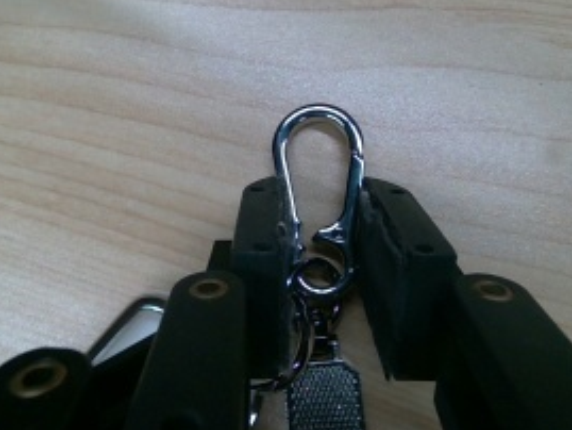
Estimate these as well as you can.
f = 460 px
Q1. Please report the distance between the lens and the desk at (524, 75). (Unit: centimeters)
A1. The camera is 11.5 cm from the desk at (524, 75).

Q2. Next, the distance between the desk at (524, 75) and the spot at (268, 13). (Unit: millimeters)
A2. The distance is about 66 mm.

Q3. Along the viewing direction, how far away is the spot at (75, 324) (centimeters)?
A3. I'd estimate 10.9 cm.

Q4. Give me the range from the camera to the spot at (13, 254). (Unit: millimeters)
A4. 111 mm, roughly.

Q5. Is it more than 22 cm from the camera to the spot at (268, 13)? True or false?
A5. false

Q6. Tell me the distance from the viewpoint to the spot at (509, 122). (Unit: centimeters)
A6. Roughly 11.4 cm.

